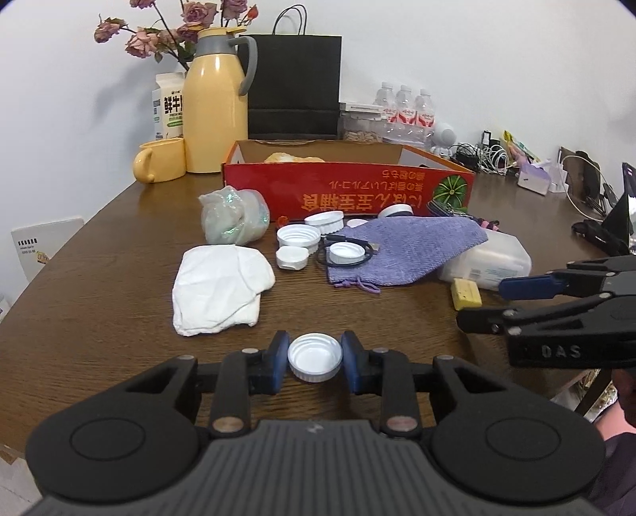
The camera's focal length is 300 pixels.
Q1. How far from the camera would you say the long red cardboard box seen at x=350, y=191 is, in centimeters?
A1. about 33 cm

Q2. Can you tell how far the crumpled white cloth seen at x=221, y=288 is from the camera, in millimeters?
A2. about 205 mm

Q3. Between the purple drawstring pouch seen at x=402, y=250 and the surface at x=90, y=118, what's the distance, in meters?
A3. about 0.94 m

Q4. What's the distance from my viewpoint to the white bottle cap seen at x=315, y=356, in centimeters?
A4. about 14 cm

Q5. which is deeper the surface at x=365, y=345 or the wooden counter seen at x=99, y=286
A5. the wooden counter seen at x=99, y=286

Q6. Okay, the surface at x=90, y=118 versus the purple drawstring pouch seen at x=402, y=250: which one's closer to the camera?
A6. the purple drawstring pouch seen at x=402, y=250

